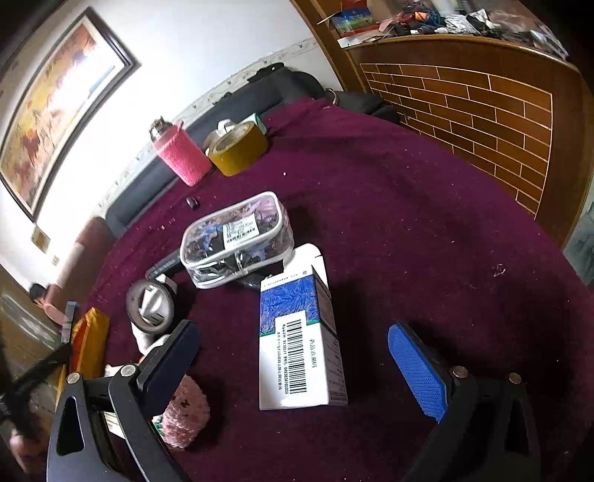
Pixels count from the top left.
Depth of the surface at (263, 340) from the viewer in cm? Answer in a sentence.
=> It's roughly 11.3 cm from the lens.
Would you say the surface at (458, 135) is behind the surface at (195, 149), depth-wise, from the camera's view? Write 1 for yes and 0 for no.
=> 1
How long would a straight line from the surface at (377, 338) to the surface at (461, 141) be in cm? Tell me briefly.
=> roughly 85.5 cm
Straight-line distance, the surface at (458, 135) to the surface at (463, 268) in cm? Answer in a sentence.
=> It comes to 80.0 cm.
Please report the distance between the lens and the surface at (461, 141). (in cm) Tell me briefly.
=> 57.6 cm from the camera.
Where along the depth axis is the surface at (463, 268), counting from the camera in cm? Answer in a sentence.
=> The depth is 10.8 cm.
